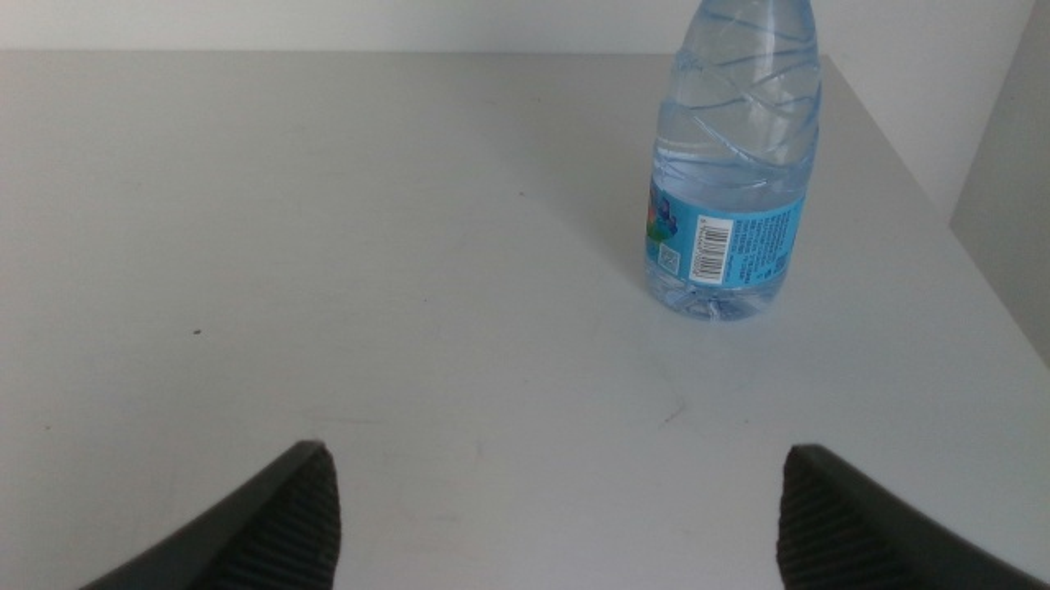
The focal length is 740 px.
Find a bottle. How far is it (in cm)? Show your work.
Location: (734, 156)
Edges: (655, 142), (812, 169)
Apparent size = √((812 - 655)² + (169 - 142)²) = 159 px
True size ≈ 6.4 cm
Depth = focal length · true size / apparent size = 740 · 6.4 / 159 = 29.8 cm
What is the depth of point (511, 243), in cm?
39.7
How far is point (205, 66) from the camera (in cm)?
57.6
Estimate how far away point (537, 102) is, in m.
0.533
